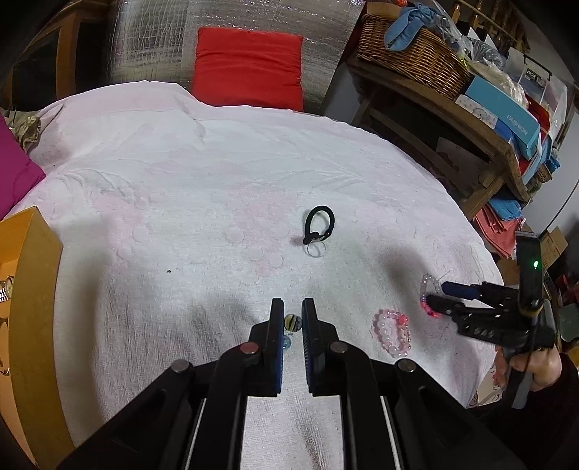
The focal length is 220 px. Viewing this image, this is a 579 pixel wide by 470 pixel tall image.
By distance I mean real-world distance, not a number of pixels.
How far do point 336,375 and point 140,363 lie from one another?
0.14 meters

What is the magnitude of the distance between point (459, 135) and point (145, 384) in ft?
3.67

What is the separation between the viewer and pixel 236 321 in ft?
0.55

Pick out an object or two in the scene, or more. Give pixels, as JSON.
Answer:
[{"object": "ring", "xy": [318, 229]}, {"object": "orange box", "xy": [32, 289]}]

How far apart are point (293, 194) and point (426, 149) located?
2.625 ft

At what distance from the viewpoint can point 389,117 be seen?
909 millimetres

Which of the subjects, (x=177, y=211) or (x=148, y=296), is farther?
(x=177, y=211)

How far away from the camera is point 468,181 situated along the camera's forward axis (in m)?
0.60

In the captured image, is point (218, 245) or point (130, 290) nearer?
point (130, 290)

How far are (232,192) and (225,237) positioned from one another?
0.07 metres

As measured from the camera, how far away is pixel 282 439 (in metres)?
0.12

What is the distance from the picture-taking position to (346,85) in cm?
87.3

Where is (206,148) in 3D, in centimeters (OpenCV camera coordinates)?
(-13.4, -16.2, 31.4)

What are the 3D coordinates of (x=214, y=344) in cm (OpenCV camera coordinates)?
(-5.7, 7.3, 15.1)

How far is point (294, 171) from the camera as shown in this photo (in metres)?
0.32

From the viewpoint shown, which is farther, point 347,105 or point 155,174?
point 347,105

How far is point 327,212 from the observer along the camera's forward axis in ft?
0.84

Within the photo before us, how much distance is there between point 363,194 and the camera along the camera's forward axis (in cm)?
32.4
